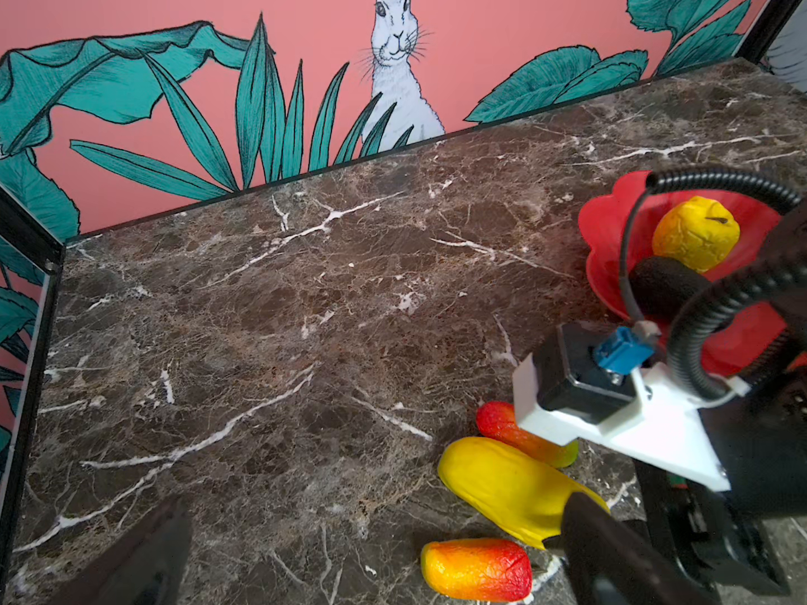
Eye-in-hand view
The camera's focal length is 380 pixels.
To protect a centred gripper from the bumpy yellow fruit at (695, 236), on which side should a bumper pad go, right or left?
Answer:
right
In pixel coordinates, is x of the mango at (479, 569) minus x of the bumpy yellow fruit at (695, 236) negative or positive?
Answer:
negative
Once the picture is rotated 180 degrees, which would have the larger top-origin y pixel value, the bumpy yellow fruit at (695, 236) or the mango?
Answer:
the bumpy yellow fruit
